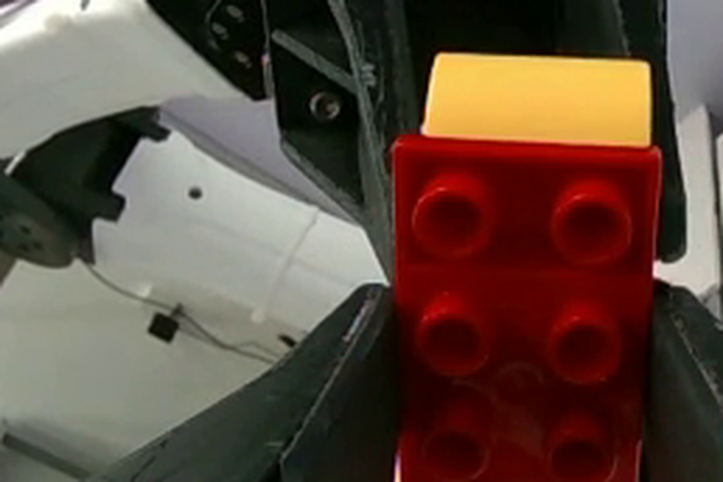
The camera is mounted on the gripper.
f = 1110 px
Q1. If a hook dragged the red lego located at 525,239 horizontally until it lined up with the picture's centre, would it move left or right?
A1. Left.

Q2. If this photo were rotated 90 degrees clockwise, would the yellow brick located at 519,99 end up nearer the top or bottom?
A2. Bottom.

Q3. If the camera wanted to lean toward the yellow brick located at 519,99, which way would it lean, left or right?
A3. Right.

